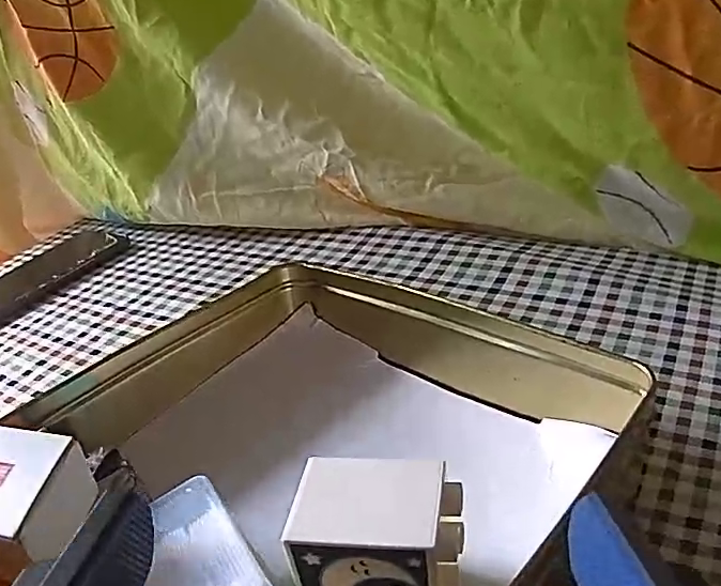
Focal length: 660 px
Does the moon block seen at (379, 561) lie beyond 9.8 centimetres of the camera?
yes

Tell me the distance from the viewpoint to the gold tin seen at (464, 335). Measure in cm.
approx. 27.8 centimetres

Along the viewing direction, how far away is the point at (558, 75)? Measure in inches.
approx. 13.6 inches

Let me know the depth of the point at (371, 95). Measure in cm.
approx. 41.8 centimetres

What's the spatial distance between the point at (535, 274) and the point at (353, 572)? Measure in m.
approx. 0.277 metres

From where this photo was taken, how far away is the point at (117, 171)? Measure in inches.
approx. 19.8 inches

